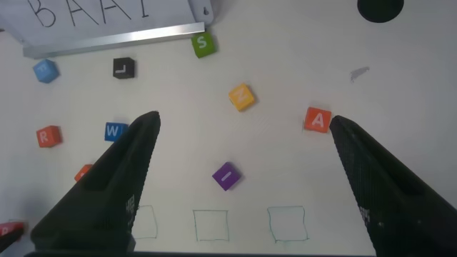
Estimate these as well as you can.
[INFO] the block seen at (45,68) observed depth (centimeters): 39.4
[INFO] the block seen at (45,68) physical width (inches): 1.4
